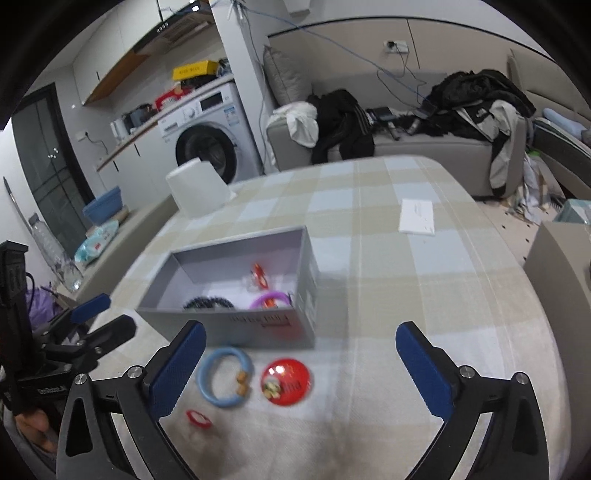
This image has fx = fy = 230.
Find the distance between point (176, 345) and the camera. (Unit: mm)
Roughly 81mm.
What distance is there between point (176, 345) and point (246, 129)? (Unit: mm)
Roughly 1298mm in a straight line.
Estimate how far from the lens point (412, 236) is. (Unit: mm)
Around 263mm.
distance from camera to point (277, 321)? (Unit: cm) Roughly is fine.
That's 16cm.
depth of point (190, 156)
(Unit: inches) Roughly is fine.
Roughly 48in from the viewpoint.
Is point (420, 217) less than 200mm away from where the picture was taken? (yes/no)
No
